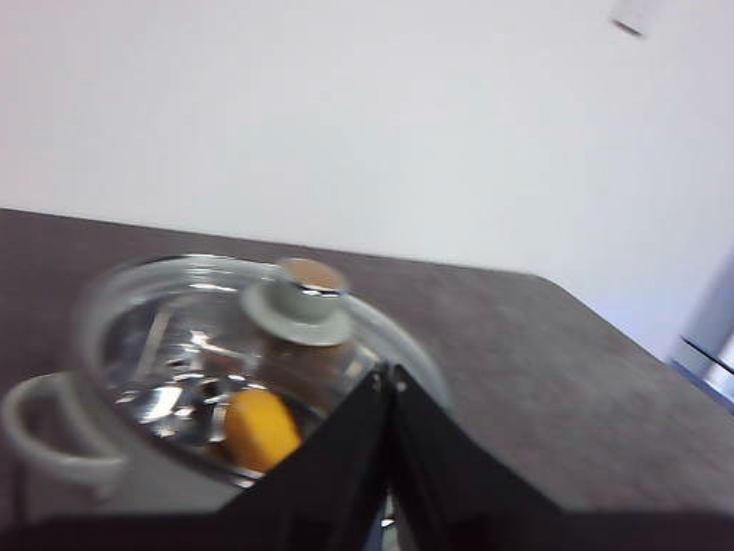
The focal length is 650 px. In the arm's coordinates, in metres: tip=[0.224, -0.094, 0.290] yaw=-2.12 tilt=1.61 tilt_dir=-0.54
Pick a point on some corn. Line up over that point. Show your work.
Corn: pixel (259, 428)
Going straight down, the gripper lands: below the picture
Offset right in the picture ~ -0.018 m
Offset up in the picture ~ 0.249 m
Picture right, in the arm's axes = (cos(yaw), sin(yaw)) = (cos(-2.12), sin(-2.12)) = (-0.522, -0.853)
Picture up, in the arm's axes = (-sin(yaw), cos(yaw)) = (0.853, -0.522)
Move = offset right * picture right + offset up * picture up = -0.018 * (-0.522, -0.853) + 0.249 * (0.853, -0.522) = (0.222, -0.115) m
Goal = tip + move = (0.224, -0.094) + (0.222, -0.115) = (0.446, -0.209) m
Distance to move = sqrt(0.222**2 + (-0.115)**2) = 0.250 m
Lined up to begin with (within 0.02 m)? 0.250 >= 0.02, so no
